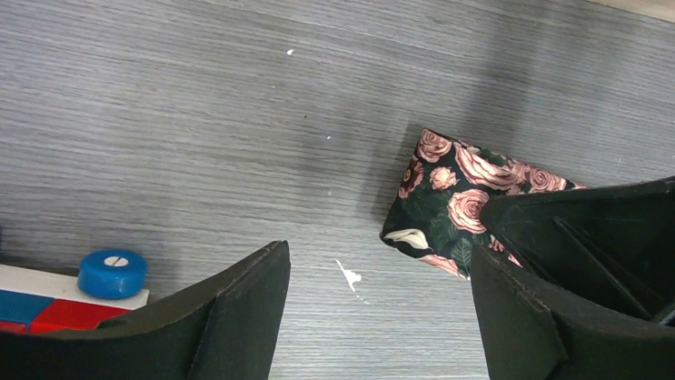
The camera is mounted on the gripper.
Determine whether the blue roll is within 10 cm of the end-effector fingertips.
Options: No | Yes
Answer: No
